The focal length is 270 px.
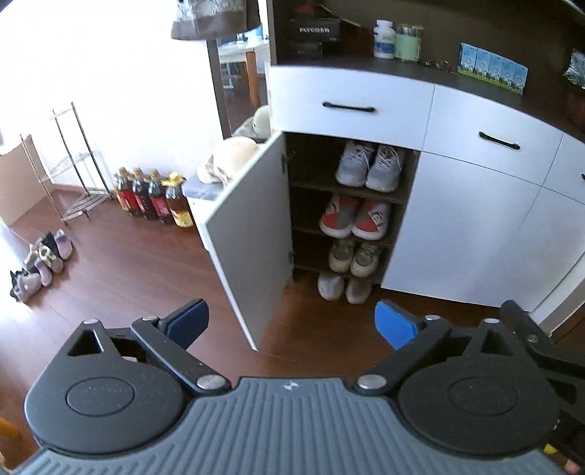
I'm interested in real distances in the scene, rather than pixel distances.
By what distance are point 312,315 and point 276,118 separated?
2.621 ft

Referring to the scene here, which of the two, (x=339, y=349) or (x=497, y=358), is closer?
(x=497, y=358)

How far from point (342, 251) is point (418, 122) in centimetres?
60.4

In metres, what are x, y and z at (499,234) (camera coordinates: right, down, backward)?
(0.630, -0.024, -0.669)

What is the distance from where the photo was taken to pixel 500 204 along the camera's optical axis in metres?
0.60

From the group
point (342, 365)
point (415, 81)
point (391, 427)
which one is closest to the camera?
point (391, 427)

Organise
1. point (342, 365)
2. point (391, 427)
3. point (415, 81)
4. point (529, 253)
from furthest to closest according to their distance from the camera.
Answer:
point (342, 365) > point (529, 253) > point (415, 81) > point (391, 427)

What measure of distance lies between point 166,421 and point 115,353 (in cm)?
3.5

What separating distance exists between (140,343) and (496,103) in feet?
2.33

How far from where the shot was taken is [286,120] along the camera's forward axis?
0.64m

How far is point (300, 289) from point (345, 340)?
310 millimetres

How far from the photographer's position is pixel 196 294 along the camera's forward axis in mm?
1344

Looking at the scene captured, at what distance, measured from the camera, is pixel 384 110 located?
0.55m

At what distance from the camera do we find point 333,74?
20.51 inches

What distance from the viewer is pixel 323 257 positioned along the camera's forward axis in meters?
1.11

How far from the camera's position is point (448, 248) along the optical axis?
0.78 m

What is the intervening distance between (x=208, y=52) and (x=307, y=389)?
106.5cm

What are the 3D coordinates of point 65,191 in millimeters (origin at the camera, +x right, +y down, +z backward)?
(-2543, -571, -2213)

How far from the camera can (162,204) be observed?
4.410 ft

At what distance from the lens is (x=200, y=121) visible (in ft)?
3.36

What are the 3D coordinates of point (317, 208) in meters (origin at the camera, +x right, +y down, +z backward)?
(0.083, -0.122, -0.982)

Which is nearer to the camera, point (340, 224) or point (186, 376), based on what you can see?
point (186, 376)

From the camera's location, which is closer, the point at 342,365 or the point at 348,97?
the point at 348,97
